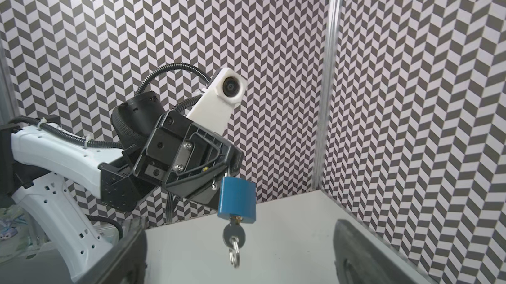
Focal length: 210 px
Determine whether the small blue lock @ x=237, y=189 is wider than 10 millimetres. Yes.
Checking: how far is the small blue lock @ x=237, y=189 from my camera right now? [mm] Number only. 134
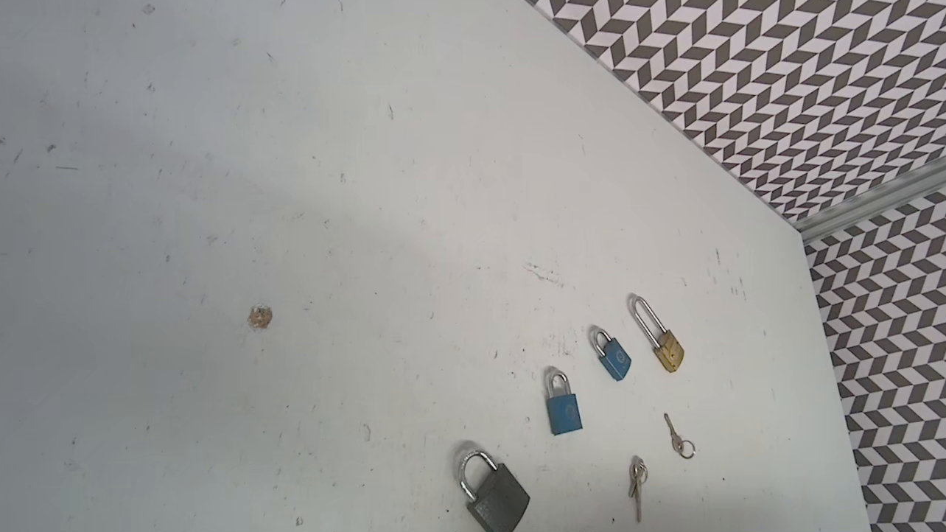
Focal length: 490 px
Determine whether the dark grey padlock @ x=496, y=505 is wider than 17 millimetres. Yes.
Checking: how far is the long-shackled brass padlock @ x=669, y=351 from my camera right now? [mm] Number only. 457
